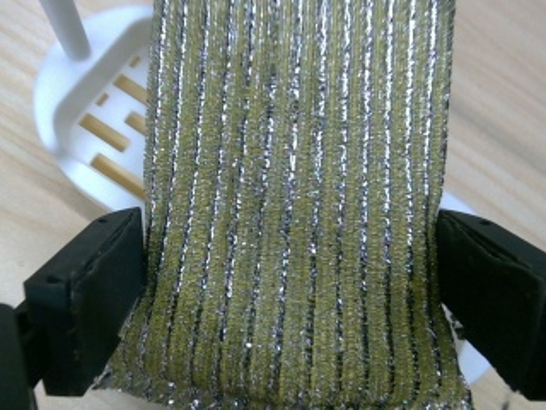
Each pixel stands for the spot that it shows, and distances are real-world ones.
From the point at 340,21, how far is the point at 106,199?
83mm

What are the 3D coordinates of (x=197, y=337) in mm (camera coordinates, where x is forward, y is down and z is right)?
(82, 30, -17)

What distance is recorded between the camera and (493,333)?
0.234 feet

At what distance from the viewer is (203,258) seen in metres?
0.085

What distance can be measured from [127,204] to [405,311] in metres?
0.083

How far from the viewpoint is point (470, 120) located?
0.173 meters

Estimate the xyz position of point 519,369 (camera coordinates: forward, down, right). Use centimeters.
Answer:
(6.5, 2.8, 4.2)

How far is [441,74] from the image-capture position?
92 millimetres

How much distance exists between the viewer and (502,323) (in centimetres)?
6.9

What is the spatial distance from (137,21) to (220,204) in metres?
0.072

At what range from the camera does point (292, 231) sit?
87mm

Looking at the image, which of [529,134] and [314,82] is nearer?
[314,82]

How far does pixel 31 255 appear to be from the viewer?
0.118m

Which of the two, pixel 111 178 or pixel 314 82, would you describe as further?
pixel 111 178

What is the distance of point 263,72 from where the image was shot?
0.090 meters

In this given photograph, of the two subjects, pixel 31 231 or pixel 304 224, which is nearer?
pixel 304 224

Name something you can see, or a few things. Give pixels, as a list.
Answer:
- tall white wire hoop [84,94]
